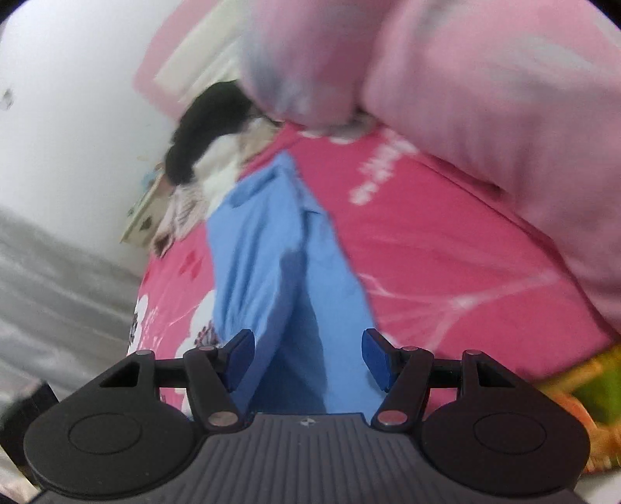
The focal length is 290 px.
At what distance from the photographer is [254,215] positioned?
1.437ft

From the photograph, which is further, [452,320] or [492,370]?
[452,320]

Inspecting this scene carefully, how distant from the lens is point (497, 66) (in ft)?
0.264

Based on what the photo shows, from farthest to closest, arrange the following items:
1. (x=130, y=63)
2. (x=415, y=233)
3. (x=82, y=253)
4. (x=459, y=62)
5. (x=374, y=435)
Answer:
(x=82, y=253), (x=130, y=63), (x=415, y=233), (x=459, y=62), (x=374, y=435)

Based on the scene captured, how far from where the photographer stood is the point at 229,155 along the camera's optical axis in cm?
63.8

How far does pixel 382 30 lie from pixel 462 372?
0.241m

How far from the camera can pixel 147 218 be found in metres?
1.431

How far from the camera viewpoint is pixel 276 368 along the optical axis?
29.6 cm

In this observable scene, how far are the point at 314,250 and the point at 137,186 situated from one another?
1.796 metres

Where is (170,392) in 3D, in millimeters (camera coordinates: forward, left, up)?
(452, 255, -227)

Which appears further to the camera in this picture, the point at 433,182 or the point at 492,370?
the point at 433,182

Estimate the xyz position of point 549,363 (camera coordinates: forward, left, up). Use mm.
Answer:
(135, -157, -63)

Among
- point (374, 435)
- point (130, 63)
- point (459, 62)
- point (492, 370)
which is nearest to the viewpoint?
point (374, 435)

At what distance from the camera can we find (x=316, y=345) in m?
0.272

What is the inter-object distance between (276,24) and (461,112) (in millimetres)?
222

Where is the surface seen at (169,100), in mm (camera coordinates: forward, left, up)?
(1202, 732, 869)

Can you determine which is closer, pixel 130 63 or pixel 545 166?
pixel 545 166

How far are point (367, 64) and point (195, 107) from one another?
21.99 inches

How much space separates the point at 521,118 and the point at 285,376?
28.6 cm

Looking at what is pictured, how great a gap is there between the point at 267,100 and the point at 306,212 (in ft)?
0.664

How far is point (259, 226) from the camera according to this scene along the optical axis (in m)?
0.421

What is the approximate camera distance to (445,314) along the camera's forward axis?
204mm

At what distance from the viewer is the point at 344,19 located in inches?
6.78
